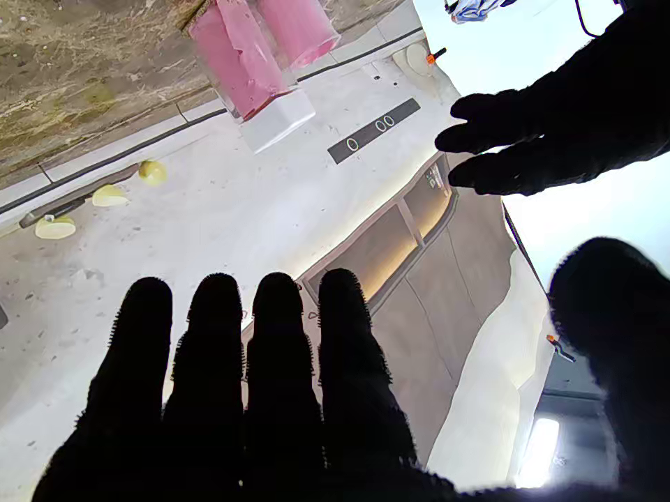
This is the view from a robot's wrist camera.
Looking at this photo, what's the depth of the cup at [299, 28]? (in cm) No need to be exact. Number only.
40

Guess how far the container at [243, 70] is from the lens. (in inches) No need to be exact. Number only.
13

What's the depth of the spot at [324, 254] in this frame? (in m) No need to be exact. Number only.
0.70

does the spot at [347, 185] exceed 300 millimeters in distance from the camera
Yes.

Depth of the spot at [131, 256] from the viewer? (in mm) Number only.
504

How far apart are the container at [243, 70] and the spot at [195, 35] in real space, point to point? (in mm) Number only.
60

